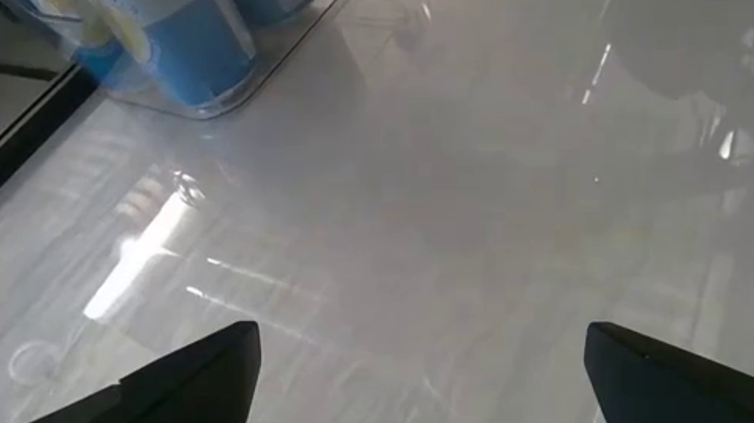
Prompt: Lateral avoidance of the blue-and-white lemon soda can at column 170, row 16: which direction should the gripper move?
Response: right

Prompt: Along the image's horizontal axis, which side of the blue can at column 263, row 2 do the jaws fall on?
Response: right

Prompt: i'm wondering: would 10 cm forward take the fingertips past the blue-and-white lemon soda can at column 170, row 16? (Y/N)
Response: N

